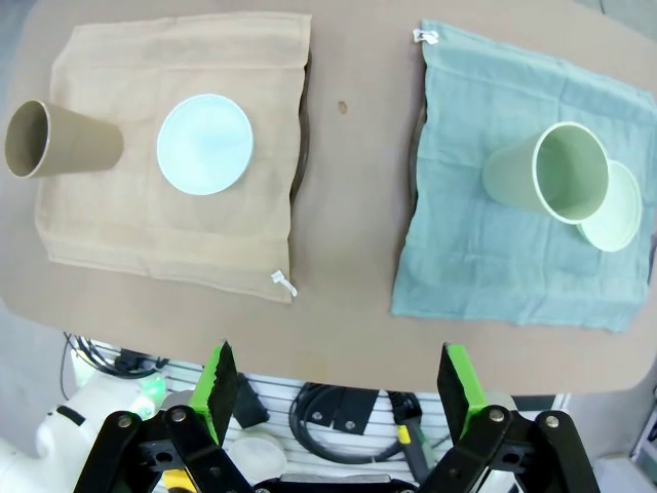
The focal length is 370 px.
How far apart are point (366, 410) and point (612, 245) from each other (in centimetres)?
48.2

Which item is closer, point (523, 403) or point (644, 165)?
point (644, 165)

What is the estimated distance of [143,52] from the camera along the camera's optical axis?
0.41 metres

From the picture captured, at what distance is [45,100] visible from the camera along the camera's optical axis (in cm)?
44.1

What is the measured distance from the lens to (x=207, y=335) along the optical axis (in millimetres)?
485

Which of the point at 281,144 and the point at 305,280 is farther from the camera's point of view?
the point at 305,280

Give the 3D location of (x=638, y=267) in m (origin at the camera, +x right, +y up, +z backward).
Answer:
(0.456, -0.021, -0.418)

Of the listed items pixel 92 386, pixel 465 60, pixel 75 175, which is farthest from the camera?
pixel 92 386

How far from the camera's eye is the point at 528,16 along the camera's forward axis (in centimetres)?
39.1

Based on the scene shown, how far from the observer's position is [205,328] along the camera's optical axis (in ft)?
1.58

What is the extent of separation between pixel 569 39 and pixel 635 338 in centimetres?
47.7

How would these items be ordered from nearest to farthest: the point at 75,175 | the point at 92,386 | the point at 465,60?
the point at 465,60 → the point at 75,175 → the point at 92,386

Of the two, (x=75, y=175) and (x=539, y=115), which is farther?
(x=75, y=175)

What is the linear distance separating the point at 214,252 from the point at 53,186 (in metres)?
0.29

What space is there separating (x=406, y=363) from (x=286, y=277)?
19.3 centimetres

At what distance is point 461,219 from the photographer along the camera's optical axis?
433 millimetres

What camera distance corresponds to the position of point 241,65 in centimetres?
41.1

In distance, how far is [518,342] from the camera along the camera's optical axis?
46.3 centimetres

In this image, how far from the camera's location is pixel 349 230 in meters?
0.45

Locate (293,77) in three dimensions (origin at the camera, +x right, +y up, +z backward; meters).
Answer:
(-0.043, 0.207, -0.407)

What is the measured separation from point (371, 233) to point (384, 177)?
0.230 ft

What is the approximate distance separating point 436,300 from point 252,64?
370 mm

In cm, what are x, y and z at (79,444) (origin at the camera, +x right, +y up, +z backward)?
(-40.0, -30.6, -44.8)
